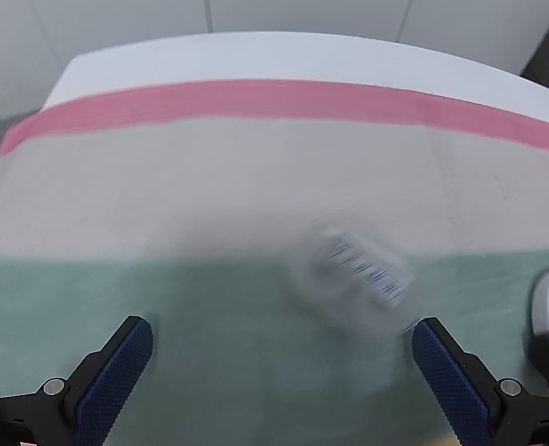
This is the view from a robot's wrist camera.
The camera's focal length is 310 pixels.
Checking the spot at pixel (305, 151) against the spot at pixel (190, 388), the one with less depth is the spot at pixel (190, 388).
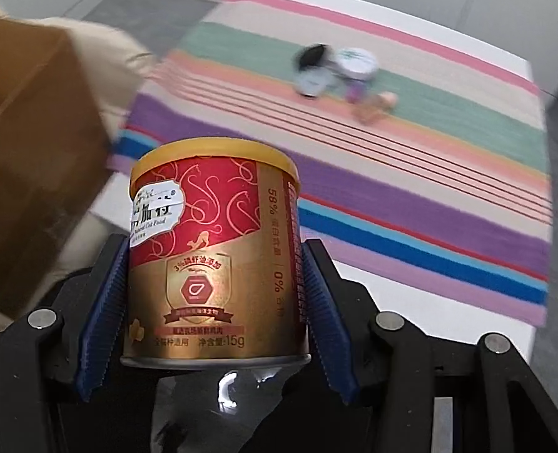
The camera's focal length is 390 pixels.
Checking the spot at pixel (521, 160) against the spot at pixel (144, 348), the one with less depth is the spot at pixel (144, 348).
